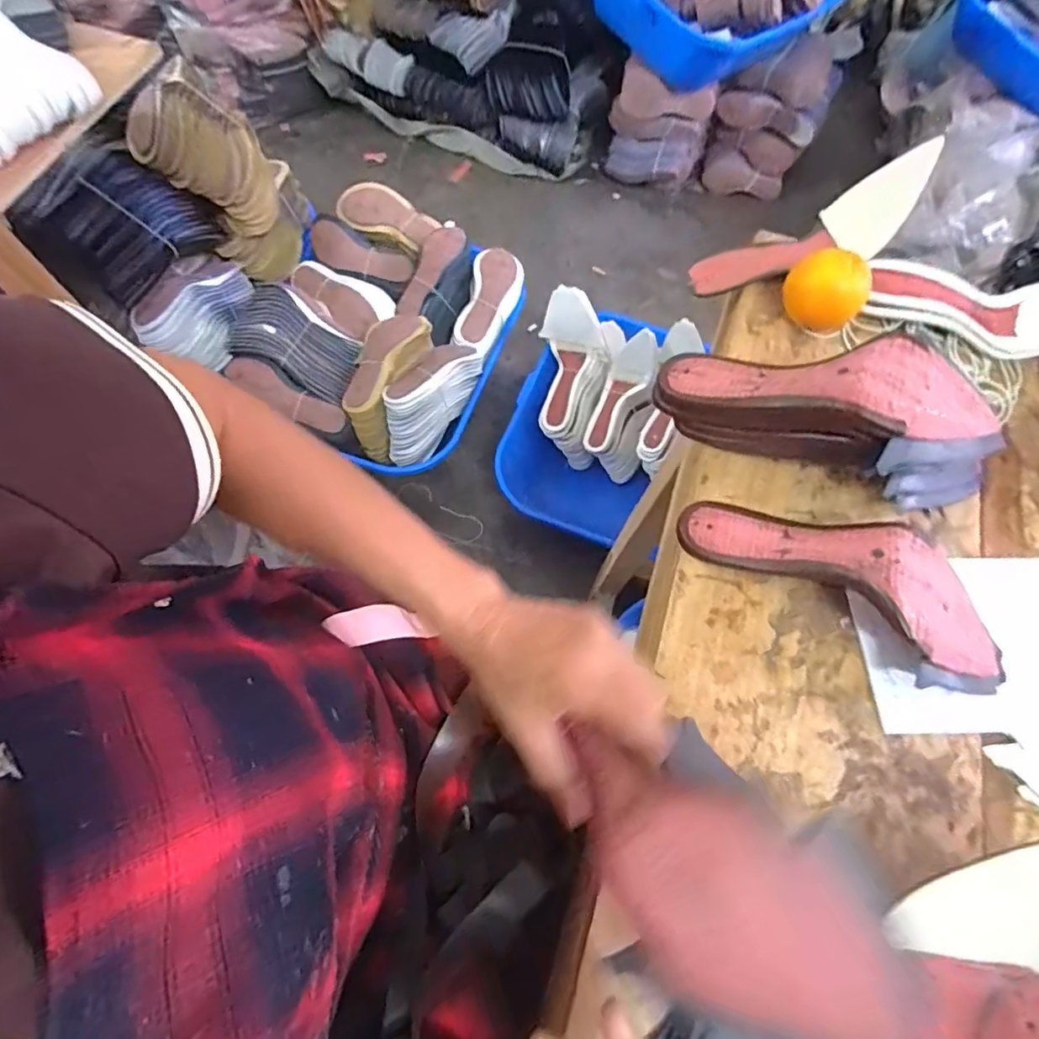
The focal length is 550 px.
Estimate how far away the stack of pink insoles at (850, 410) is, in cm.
41.9
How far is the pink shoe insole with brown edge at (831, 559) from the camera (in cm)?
39.8
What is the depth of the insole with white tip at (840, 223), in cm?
53.0
